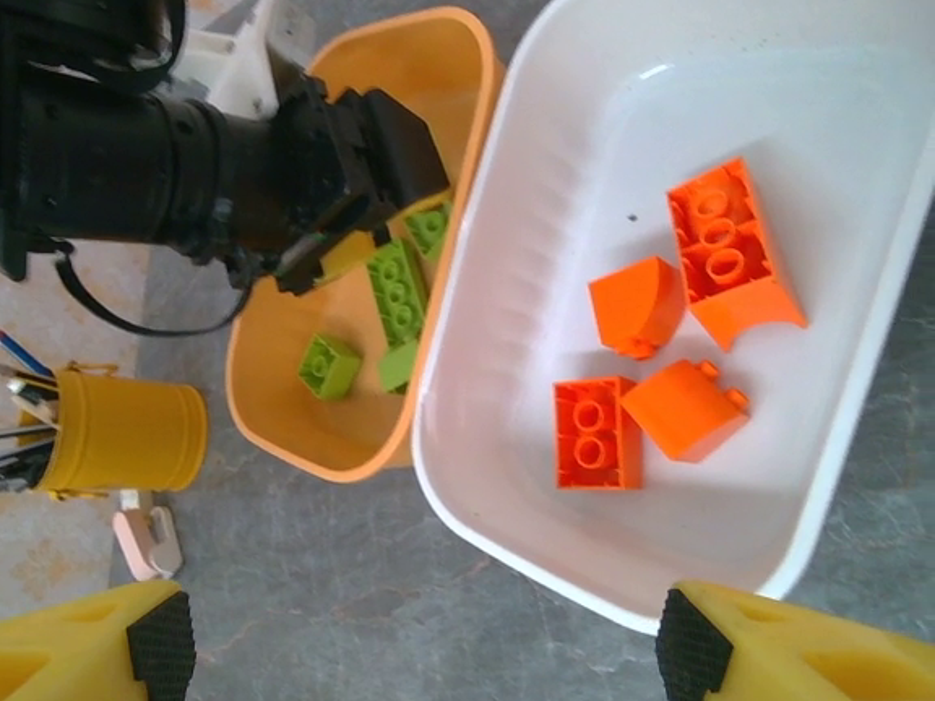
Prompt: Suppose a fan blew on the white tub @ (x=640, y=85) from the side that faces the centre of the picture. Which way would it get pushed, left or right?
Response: right

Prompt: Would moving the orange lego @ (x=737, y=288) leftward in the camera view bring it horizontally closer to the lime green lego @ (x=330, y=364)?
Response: yes

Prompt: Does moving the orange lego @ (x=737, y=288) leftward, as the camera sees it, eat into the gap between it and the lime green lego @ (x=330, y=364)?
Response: yes

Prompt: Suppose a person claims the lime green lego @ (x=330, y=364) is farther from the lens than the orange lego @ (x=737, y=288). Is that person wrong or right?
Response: right

